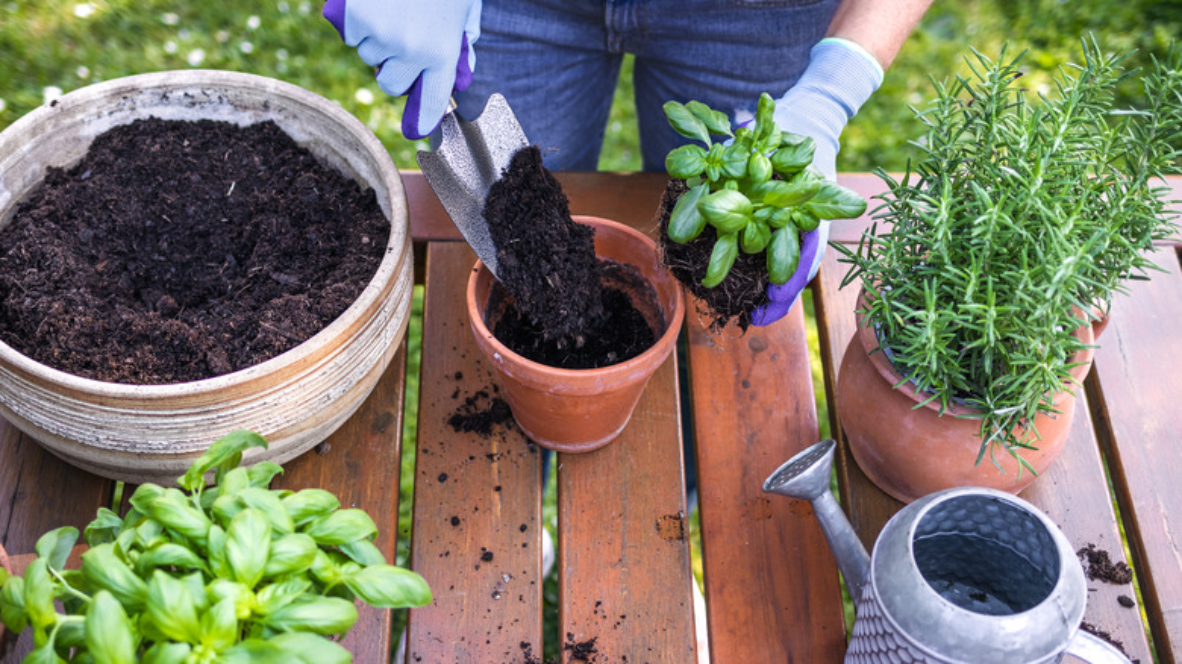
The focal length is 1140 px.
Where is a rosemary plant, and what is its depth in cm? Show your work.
Pixel: (1017, 231)
Opposite edges: (929, 400), (1114, 55)
Apparent span = √((1114 − 929)² + (400 − 55)²) = 391 px
Actual span ≈ 24.3 cm
Depth = focal length × actual span / apparent span = 1140 × 24.3 / 391 = 70.8 cm
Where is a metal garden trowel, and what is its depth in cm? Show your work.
Pixel: (473, 169)
Opposite edges: (476, 255), (488, 97)
Apparent span = √((488 − 476)² + (255 − 97)²) = 158 px
Actual span ≈ 11.3 cm
Depth = focal length × actual span / apparent span = 1140 × 11.3 / 158 = 81.5 cm
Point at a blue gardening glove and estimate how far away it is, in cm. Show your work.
Pixel: (825, 126)
Opposite edges: (776, 320), (843, 41)
Apparent span = √((843 − 776)² + (320 − 41)²) = 287 px
Actual span ≈ 21.7 cm
Depth = focal length × actual span / apparent span = 1140 × 21.7 / 287 = 86.2 cm
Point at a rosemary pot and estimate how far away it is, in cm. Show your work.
Pixel: (931, 435)
Opposite edges: (840, 411), (1061, 447)
Apparent span = √((1061 − 840)² + (447 − 411)²) = 224 px
Actual span ≈ 14.9 cm
Depth = focal length × actual span / apparent span = 1140 × 14.9 / 224 = 75.8 cm
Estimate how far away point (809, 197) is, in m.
0.704
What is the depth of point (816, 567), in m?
0.793
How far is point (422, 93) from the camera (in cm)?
79.8
